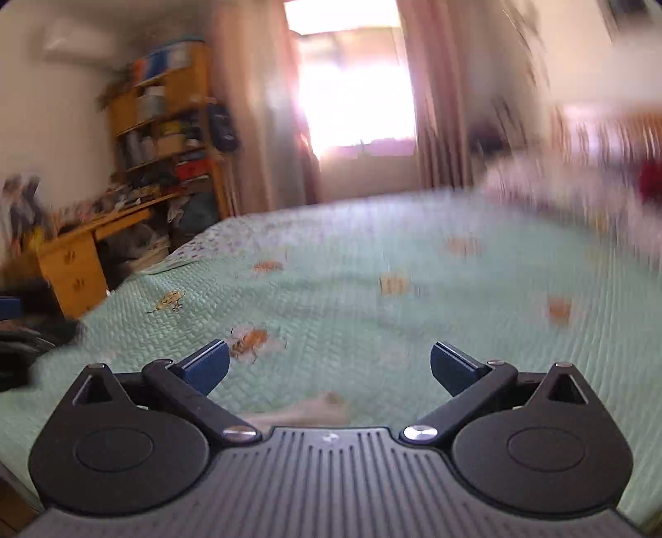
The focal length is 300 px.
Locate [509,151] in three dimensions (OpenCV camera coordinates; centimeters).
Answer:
(145.5, -96.8, 207.7)

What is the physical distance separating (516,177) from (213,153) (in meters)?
2.11

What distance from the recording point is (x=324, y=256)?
0.92 metres

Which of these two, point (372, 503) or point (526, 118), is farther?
point (526, 118)

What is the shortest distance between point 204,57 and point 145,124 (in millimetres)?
762

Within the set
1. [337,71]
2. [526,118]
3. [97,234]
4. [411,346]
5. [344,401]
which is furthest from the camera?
[337,71]

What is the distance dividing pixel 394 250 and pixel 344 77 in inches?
89.09

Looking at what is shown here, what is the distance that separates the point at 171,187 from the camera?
2268mm

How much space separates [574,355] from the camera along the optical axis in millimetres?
338

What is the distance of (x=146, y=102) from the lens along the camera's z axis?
1.99 metres

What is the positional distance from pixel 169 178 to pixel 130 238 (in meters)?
0.59

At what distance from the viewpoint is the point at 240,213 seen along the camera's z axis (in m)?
2.51

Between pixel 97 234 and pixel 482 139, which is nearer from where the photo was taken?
pixel 97 234

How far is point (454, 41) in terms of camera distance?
1.95 meters

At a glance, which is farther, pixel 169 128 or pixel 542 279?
pixel 169 128

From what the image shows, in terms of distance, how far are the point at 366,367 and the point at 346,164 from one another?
7.660 ft

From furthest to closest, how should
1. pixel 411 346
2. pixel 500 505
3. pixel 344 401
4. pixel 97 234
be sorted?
pixel 97 234 → pixel 411 346 → pixel 344 401 → pixel 500 505

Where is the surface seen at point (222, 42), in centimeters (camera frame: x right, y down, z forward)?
(-96.2, -201.4, 206.6)

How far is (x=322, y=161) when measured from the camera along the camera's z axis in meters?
2.51

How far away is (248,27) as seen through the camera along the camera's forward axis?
203.1 cm

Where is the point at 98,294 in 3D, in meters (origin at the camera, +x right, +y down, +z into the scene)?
(-1.319, 0.135, 1.387)

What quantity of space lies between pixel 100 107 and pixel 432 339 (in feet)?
10.13

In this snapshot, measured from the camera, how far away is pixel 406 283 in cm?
66.5
